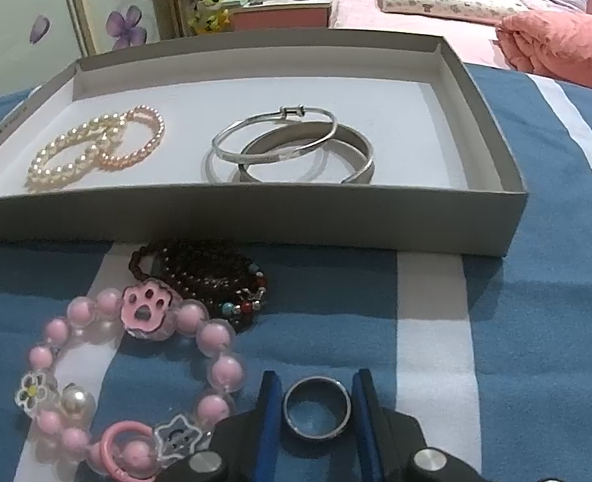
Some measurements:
Depth-wise, which is further back, point (x=355, y=255) or point (x=153, y=305)? Answer in a sentence. Point (x=355, y=255) is more distant.
Is the separation between point (x=342, y=68) and the camera under 18 centimetres? Nope
What's nearer the camera in this picture, point (x=470, y=209) or point (x=140, y=228)? Answer in a sentence. The closer one is point (x=470, y=209).
Is point (x=486, y=117) nearer the camera than point (x=207, y=293), or is it the reverse? Tell me briefly. Should be point (x=207, y=293).
how far is point (x=207, y=293) from point (x=486, y=117) in real life
Tell me briefly. approx 15.7 centimetres
Point (x=355, y=255) from point (x=140, y=228), distance? Tell me briefly. Around 9.2 centimetres, point to point.
Not the pixel distance, the real one: how far is point (x=470, y=209) from point (x=342, y=68)? Answer in a sentence. That's roughly 19.7 centimetres.
